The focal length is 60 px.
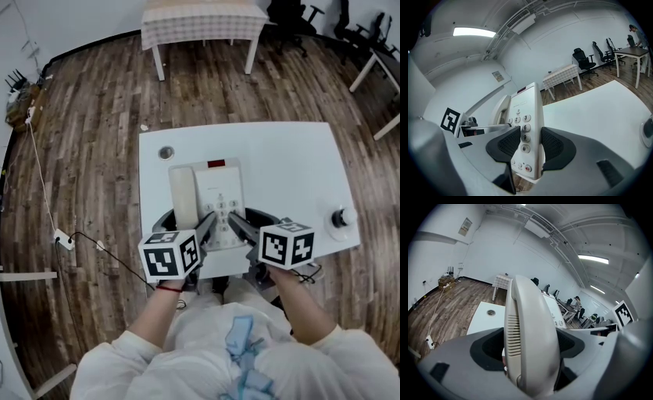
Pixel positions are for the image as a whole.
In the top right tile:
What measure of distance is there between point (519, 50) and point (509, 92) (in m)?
2.124

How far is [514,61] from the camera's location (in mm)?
2574

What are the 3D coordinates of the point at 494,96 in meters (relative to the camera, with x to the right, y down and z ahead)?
(-1.525, -0.074, 2.187)

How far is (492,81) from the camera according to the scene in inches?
86.81

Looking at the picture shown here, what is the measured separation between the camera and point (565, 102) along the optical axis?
45.2cm

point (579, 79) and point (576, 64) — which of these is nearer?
point (579, 79)

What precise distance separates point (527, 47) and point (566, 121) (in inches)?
117.27

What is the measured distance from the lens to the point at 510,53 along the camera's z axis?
94.26 inches

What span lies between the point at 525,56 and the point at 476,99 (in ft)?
8.642

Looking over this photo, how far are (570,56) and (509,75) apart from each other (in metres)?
3.089

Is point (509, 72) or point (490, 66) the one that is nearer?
point (490, 66)

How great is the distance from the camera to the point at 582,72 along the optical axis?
188.1cm

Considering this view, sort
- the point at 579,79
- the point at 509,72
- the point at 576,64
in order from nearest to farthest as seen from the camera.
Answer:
the point at 579,79 < the point at 576,64 < the point at 509,72

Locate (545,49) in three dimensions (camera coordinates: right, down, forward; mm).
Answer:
(611, -1995, 1928)

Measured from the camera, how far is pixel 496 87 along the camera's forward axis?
229.3 cm

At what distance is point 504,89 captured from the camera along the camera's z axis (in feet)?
8.685

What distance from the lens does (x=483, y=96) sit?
177.9 cm

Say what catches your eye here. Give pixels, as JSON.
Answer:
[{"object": "keypad", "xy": [522, 131]}]
